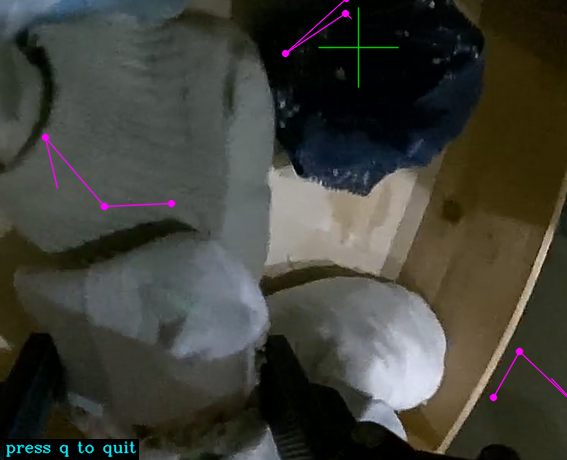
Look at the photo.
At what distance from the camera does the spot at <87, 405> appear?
approx. 97 millimetres
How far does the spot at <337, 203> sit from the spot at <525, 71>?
approx. 112 millimetres
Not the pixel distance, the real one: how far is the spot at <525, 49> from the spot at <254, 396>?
approx. 186 millimetres
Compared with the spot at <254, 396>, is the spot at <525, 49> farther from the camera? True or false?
true
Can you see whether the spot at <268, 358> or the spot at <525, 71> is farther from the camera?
the spot at <525, 71>
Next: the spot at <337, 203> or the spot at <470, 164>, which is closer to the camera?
the spot at <337, 203>
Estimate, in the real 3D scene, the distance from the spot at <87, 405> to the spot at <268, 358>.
approx. 45 millimetres
